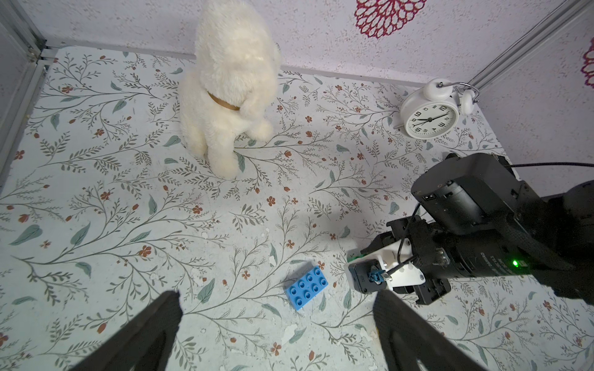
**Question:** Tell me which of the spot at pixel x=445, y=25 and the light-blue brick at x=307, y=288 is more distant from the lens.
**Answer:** The spot at pixel x=445, y=25.

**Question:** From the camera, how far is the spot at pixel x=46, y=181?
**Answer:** 0.308m.

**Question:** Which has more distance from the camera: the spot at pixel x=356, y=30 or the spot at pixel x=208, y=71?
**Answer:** The spot at pixel x=356, y=30.

